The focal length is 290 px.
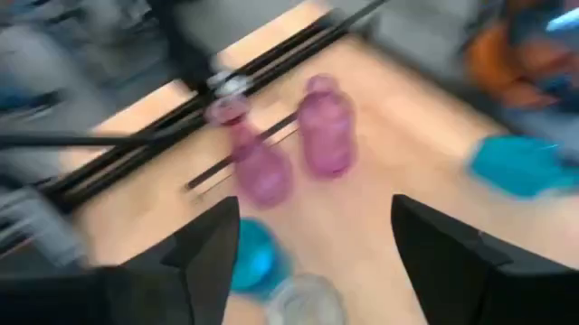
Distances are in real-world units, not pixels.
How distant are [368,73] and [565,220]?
0.421 metres

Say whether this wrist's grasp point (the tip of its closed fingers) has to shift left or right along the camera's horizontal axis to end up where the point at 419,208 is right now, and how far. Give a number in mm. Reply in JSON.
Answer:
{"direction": "right", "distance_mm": 30}

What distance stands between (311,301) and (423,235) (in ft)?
0.795

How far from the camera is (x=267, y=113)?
0.625 meters

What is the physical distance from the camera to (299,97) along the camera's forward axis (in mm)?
634

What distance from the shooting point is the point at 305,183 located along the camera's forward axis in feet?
1.722

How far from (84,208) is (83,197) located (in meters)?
0.022

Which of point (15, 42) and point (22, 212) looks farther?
point (15, 42)

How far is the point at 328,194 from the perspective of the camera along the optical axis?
50.6cm

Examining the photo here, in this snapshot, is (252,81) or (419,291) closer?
(419,291)

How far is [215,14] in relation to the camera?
7.904ft

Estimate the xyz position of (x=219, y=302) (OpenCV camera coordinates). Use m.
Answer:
(-0.020, 0.040, 0.082)

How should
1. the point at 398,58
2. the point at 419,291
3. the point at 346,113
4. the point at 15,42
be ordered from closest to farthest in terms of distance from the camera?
the point at 419,291 < the point at 346,113 < the point at 398,58 < the point at 15,42

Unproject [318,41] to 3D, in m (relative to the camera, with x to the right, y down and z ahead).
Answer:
(0.073, -0.287, 0.707)

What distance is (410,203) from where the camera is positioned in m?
0.093

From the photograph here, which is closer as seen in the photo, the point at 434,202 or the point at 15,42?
the point at 434,202

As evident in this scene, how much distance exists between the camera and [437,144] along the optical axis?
1.719 ft

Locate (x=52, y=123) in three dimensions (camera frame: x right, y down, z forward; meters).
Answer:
(-1.541, -0.246, 1.899)

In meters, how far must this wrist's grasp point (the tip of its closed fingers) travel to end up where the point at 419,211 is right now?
0.036

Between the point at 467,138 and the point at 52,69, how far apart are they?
261.8cm

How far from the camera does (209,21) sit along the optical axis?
2373 millimetres

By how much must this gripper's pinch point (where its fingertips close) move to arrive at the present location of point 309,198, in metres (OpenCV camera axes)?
(0.026, 0.046, 0.400)

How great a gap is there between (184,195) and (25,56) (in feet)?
8.170

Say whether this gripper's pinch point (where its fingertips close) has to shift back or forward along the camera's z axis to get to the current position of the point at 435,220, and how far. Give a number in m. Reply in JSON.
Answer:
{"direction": "back", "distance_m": 0.028}

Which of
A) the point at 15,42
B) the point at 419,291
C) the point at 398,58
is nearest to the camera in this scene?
the point at 419,291

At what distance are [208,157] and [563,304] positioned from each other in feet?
1.906

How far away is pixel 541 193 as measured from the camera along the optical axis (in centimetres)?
45.2
